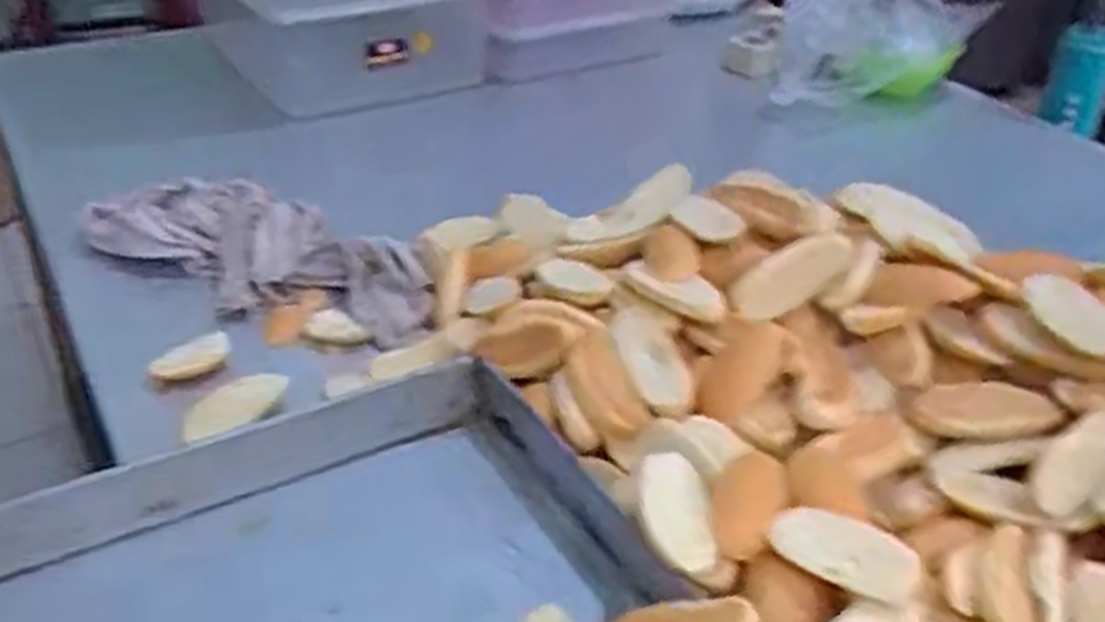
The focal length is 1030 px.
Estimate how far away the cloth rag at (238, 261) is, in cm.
88.5
